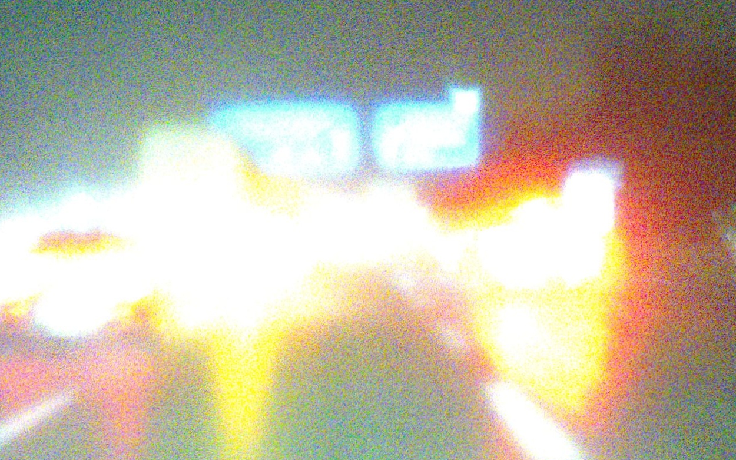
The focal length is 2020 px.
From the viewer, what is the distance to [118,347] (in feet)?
70.5

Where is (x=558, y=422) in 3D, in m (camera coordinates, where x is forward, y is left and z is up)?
(15.33, -1.45, -1.45)

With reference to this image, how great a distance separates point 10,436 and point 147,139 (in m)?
38.8

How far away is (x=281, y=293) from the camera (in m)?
39.5

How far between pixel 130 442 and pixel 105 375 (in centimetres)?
536

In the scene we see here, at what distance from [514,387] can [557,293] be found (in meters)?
20.6

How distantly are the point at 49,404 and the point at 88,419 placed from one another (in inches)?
55.6

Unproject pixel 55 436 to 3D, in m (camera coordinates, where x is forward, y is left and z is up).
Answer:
(13.79, 2.14, -1.40)

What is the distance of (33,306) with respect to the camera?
21.1m

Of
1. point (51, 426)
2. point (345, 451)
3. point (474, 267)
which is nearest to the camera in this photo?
point (345, 451)

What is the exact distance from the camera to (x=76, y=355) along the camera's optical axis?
21.0 meters

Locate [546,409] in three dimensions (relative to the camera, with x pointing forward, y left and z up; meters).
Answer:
(15.98, -1.42, -1.42)

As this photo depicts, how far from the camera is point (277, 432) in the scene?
14143 mm

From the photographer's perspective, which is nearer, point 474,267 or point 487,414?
point 487,414

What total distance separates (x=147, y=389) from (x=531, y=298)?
2098cm

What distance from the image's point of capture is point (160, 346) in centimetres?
2170

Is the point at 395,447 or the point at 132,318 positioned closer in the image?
the point at 395,447

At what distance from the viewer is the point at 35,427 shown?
1454 centimetres

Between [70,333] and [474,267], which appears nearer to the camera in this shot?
[70,333]

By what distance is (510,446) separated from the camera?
1381cm

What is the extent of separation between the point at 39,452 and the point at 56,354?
26.8ft

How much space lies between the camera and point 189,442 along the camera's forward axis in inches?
546

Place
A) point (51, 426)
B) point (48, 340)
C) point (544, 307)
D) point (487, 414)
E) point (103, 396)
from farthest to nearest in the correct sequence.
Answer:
point (544, 307) → point (48, 340) → point (103, 396) → point (487, 414) → point (51, 426)
